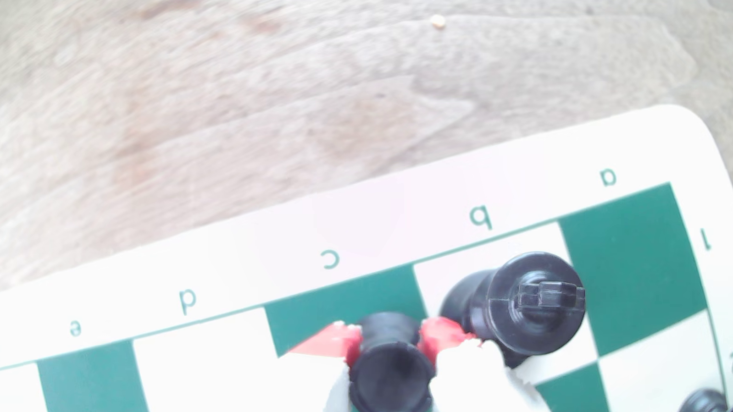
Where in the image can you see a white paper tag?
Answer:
Not in the image
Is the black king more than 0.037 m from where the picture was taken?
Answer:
Yep
